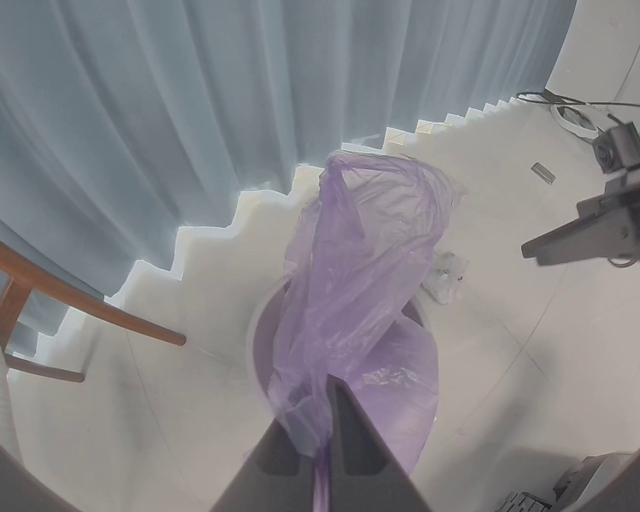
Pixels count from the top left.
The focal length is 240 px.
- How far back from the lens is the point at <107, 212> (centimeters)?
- Roughly 35.1 cm from the viewpoint.
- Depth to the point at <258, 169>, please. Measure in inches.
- Looks like 24.2 in.
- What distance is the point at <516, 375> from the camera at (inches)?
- About 16.9 in.
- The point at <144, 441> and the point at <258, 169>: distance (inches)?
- Best guess: 28.7 in.
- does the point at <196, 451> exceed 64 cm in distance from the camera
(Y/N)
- N
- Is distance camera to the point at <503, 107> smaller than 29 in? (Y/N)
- N
